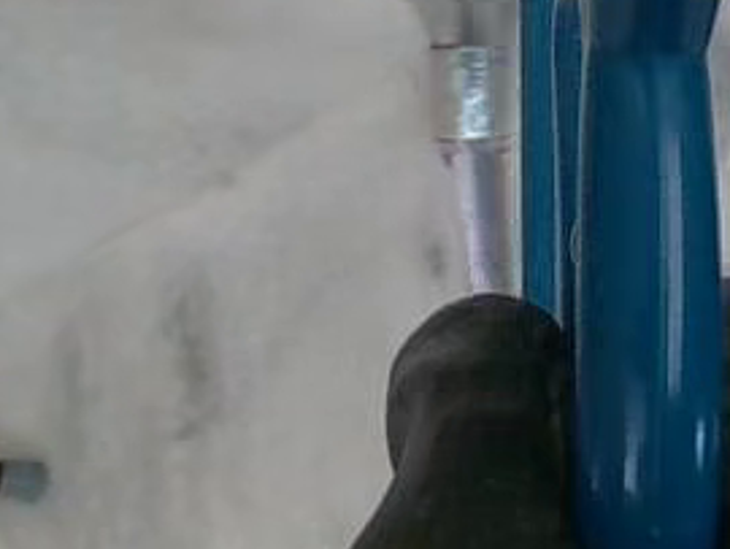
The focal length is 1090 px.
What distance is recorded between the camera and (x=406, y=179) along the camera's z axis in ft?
2.31

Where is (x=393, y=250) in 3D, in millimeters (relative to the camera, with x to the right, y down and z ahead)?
(19, -14, 693)

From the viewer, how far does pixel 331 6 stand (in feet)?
2.46

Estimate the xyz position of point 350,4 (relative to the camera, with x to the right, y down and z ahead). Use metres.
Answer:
(-0.008, -0.180, 0.746)

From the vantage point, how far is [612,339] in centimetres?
6.2

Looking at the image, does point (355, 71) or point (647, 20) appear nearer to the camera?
point (647, 20)

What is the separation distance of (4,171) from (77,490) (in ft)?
0.72

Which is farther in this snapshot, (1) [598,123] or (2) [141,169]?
(2) [141,169]

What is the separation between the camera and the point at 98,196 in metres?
0.74

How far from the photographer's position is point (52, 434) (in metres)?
0.70

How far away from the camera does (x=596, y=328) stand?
0.06m

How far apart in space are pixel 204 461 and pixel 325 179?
0.19 m

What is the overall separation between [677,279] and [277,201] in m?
0.66

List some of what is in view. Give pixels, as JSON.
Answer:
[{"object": "glossy blue plastic hanger", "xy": [636, 201]}]

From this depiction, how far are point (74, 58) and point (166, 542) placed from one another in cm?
33.4

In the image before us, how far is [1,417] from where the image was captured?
27.94 inches

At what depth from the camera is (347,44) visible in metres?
0.74

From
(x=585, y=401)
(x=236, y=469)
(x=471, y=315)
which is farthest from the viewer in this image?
(x=236, y=469)
